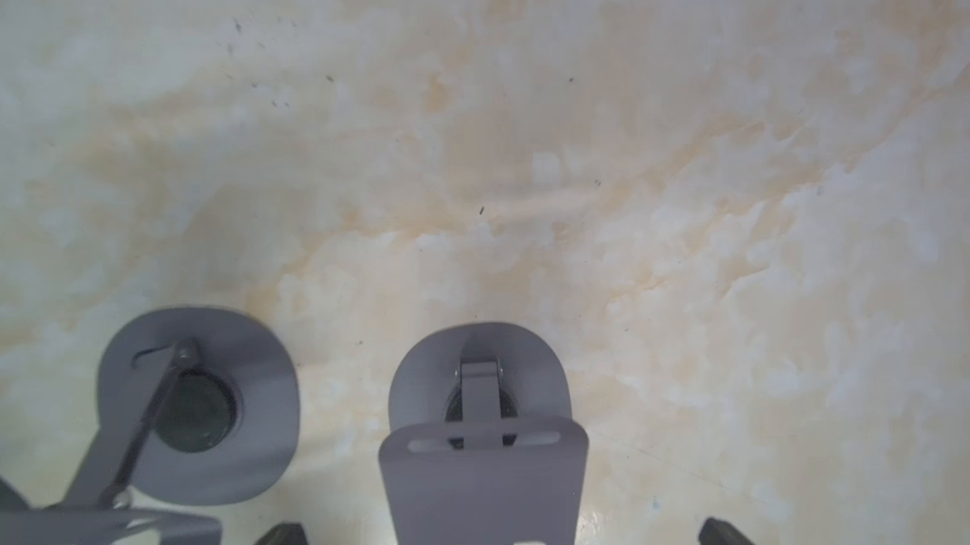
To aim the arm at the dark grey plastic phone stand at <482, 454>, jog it 0.007 m to the left and 0.001 m up.
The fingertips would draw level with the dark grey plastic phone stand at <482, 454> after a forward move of 0.021 m.
